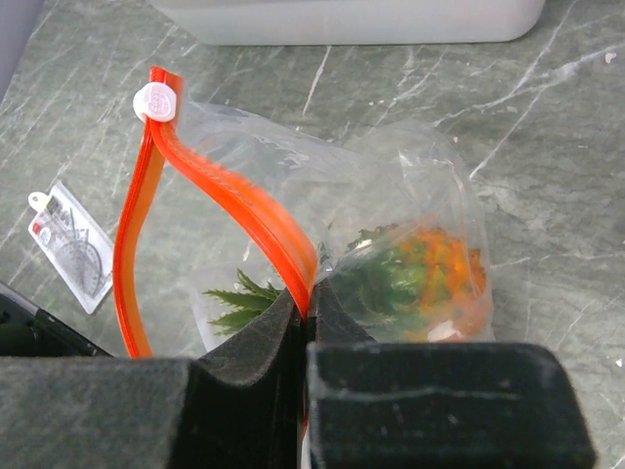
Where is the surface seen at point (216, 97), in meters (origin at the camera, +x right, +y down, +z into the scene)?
(-0.113, -0.161, 0.500)

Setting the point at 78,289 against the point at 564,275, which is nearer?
the point at 564,275

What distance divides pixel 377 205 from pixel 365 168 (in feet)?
0.146

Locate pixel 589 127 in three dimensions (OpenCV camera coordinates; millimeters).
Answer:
(233, -90, 345)

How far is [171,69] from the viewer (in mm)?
534

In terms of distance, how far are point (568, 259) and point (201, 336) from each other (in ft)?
1.141

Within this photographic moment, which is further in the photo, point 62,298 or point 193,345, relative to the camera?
point 62,298

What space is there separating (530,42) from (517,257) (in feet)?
0.644

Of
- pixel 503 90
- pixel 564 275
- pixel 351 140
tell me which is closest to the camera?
pixel 564 275

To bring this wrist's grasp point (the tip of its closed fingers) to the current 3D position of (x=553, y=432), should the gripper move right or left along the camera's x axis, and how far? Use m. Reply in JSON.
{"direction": "right", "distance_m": 0.018}

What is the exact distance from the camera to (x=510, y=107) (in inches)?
14.64

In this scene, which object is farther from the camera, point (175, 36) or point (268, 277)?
point (175, 36)

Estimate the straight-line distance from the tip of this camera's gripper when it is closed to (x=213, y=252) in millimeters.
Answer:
334

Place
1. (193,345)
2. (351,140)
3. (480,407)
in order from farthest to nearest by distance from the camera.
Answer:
(193,345) → (351,140) → (480,407)

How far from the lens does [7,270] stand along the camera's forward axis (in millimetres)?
589

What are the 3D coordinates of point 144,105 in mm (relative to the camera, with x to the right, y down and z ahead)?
(-63, -48, 160)

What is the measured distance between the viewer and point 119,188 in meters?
0.534

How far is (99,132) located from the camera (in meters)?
0.565

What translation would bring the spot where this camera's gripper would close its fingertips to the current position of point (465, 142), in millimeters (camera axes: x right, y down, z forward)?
(141, -102, 233)

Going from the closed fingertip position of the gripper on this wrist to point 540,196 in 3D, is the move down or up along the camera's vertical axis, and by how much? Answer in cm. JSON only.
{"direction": "up", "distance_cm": 5.0}

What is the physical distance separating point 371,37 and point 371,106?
0.217ft

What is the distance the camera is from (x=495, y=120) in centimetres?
37.5

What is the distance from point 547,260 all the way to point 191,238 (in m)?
0.357

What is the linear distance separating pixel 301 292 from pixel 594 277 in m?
0.310

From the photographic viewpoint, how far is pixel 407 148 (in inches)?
15.60

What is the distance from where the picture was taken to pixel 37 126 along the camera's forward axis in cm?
61.6

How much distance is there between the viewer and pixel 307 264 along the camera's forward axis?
0.383 ft
